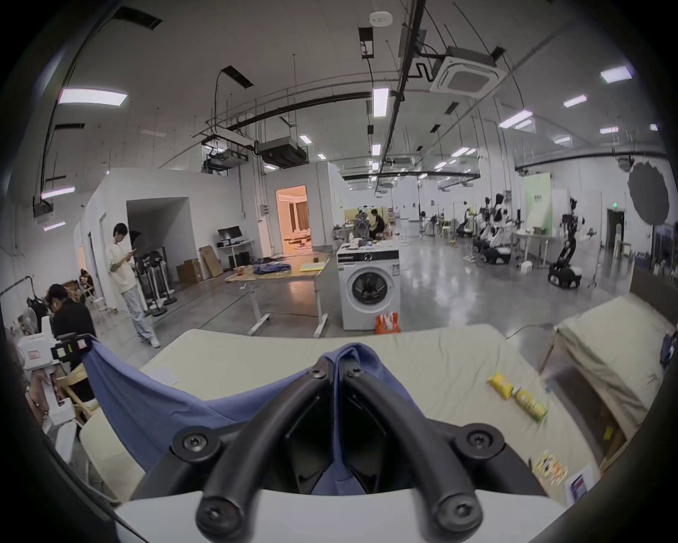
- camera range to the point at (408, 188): 278.6 in.
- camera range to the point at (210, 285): 166.9 in.
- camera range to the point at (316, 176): 248.6 in.
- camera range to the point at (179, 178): 148.6 in.
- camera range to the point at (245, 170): 226.4 in.
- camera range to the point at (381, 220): 258.9 in.
